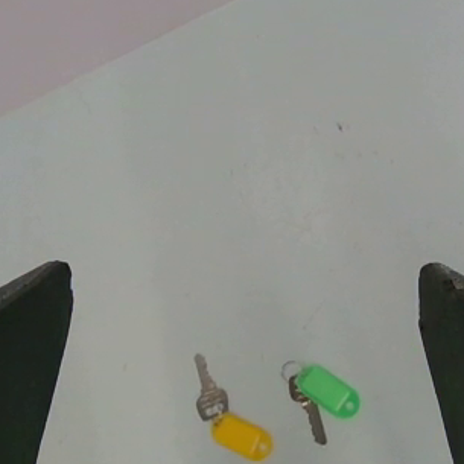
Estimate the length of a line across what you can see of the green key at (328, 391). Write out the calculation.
True span: about 4.8 cm
Edge pixels: (299, 371), (357, 411)
Span in pixels = sqrt((357 - 299)^2 + (411 - 371)^2) = 70 px
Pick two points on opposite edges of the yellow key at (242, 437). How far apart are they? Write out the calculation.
True span: about 4.6 cm
Edge pixels: (213, 423), (269, 451)
Span in pixels = sqrt((269 - 213)^2 + (451 - 423)^2) = 63 px
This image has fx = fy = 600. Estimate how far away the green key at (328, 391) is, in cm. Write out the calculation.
Distance from the camera = focal length * true span / span in pixels = 600 * 4.8 / 70 = 41.1 cm
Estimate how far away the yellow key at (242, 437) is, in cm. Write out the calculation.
Distance from the camera = focal length * true span / span in pixels = 600 * 4.6 / 63 = 43.8 cm
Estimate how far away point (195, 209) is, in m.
0.545
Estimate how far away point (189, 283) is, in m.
0.508
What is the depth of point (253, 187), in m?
0.534
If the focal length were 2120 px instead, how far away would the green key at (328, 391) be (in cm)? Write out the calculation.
Distance from the camera = focal length * true span / span in pixels = 2120 * 4.8 / 70 = 145.4 cm
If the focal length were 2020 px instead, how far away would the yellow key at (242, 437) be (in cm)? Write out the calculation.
Distance from the camera = focal length * true span / span in pixels = 2020 * 4.6 / 63 = 147.5 cm
